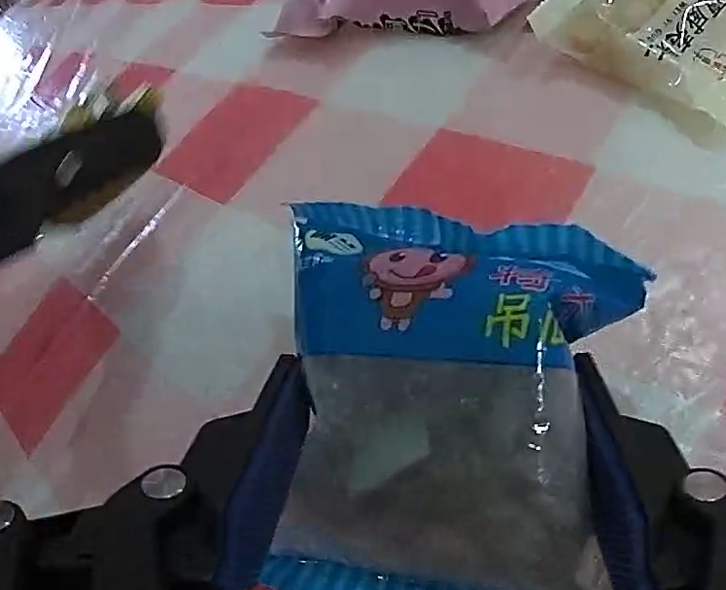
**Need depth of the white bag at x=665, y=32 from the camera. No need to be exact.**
16 cm

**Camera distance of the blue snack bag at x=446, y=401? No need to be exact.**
10 cm

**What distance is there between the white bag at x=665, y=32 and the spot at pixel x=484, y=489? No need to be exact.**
15 cm

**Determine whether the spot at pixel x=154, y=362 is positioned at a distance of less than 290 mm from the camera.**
Yes

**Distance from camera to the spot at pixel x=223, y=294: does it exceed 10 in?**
No

